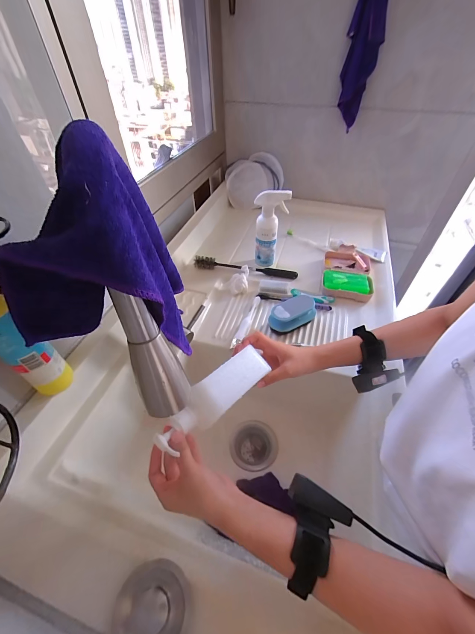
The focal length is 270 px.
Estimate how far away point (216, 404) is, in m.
0.36
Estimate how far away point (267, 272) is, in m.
0.72
